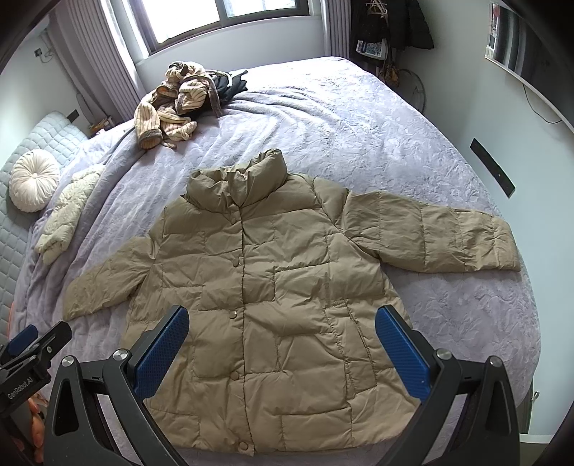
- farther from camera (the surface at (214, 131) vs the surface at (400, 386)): surface at (214, 131)
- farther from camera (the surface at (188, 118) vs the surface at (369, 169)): surface at (188, 118)
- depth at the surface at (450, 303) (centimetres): 33.4
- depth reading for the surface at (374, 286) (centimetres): 37.4
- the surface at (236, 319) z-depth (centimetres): 32.9
